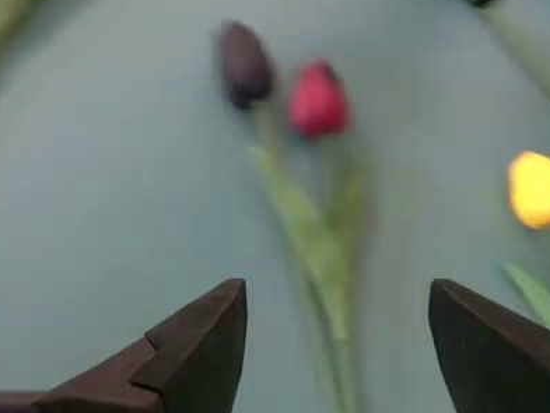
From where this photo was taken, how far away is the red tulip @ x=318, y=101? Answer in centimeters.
~24.8 cm
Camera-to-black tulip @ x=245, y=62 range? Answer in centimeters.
~24.9 cm
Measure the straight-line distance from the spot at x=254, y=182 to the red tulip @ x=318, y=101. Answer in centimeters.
~5.6 cm
